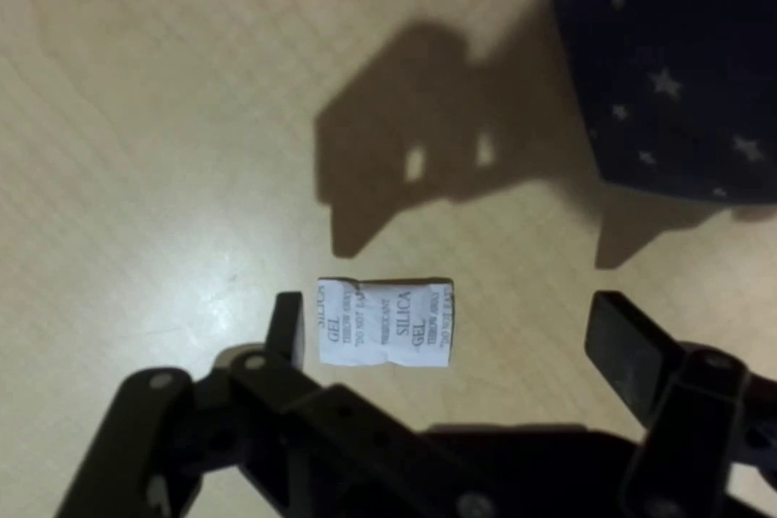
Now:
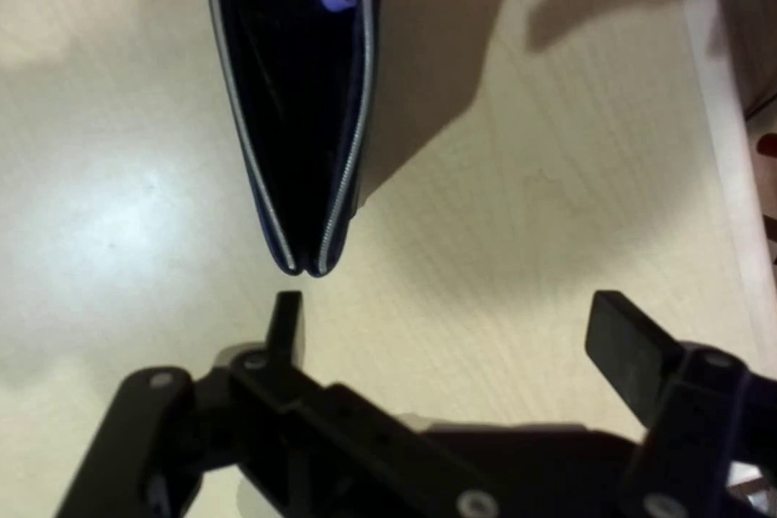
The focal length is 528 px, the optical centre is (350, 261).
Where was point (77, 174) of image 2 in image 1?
[221, 203]
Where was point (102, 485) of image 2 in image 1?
on the gripper
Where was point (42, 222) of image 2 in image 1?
[180, 306]
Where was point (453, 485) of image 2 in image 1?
on the gripper
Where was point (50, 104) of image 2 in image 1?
[153, 85]
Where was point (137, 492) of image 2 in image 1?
on the gripper
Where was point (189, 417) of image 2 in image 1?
on the gripper
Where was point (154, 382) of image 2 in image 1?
on the gripper
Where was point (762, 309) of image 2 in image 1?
out of view
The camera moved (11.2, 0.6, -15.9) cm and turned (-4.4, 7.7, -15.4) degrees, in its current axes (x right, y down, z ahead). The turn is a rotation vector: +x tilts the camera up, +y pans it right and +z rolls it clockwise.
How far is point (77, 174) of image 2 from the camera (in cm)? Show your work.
Match in image 1: (221, 203)
Lens distortion: small
Corrected for the turn = (221, 203) rotated by (4.4, -7.7, 15.4) degrees = (168, 115)
Disparity in x = 168 − 77 = 91 px
Pixels from centre = 168 − 350 = -182 px
Depth = (focal length × move right − pixels from centre × move ahead) / disparity = (528 × 11.2 − (-182) × (-15.9)) / 91 = (5913.6 − 2893.8) / 91 = 3019.8 / 91 = 33.2 cm
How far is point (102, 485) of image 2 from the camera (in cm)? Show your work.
Match in image 1: it moves with the camera, so can't triangulate
Depth ≈ 8.1 cm
